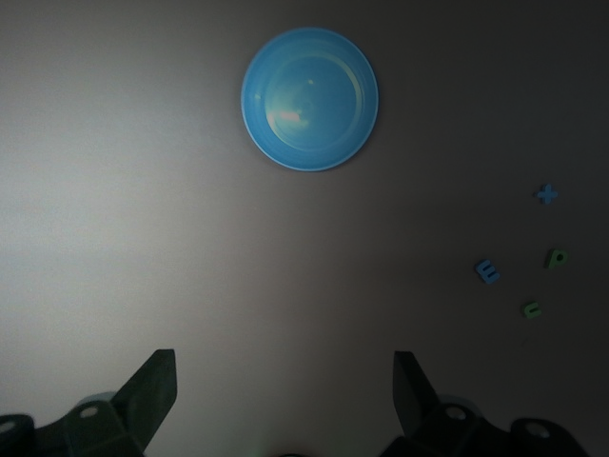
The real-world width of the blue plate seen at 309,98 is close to 0.202 metres.
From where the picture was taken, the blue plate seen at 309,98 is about 0.551 metres away.
